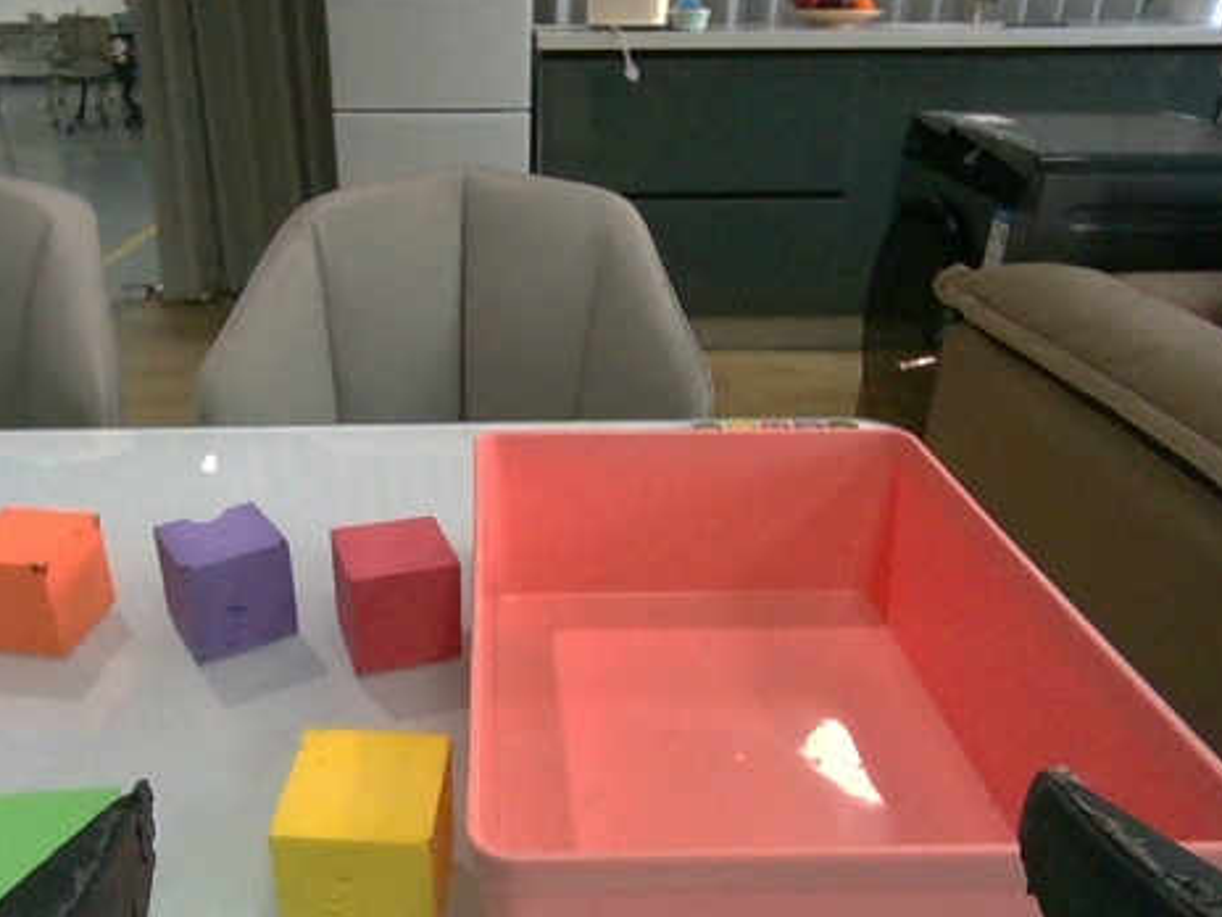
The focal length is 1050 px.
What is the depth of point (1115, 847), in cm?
8.6
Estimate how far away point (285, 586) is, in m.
0.583
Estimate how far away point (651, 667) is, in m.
0.568
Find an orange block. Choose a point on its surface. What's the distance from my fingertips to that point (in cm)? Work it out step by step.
Where the fingertips would meet: pixel (544, 809), depth ≈ 10.0 cm
Orange block: pixel (27, 575), depth ≈ 55.7 cm
Forward = object depth − fingertip depth = 55.7 − 10.0 = 45.7 cm
Right of the fingertips ≈ -23.9 cm
Down from the fingertips ≈ -2.1 cm
Total distance = √(forward² + right² + down²) = √(45.7² + (-23.9)² + (-2.1)²) = 51.6 cm
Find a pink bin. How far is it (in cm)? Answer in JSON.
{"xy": [778, 686], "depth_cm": 54.9}
